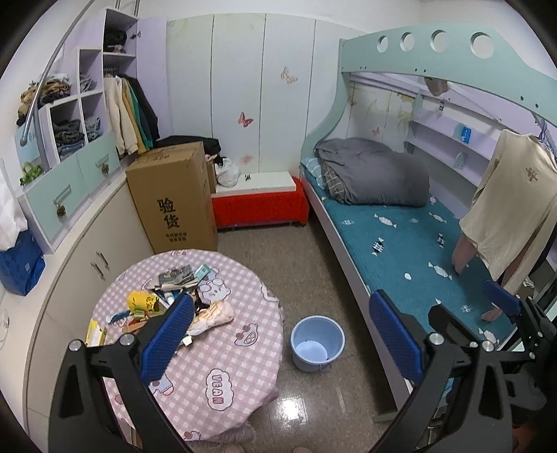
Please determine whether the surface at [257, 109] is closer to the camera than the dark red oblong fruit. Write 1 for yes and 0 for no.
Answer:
I don't see any dark red oblong fruit in this image.
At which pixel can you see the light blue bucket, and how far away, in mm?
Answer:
[317, 344], 1069mm
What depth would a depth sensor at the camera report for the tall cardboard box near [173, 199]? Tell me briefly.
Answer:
Maybe 1134mm.
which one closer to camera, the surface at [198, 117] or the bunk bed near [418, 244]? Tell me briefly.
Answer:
It looks like the bunk bed near [418, 244] is nearer.
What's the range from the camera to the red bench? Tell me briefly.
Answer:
The red bench sits about 1675mm away.
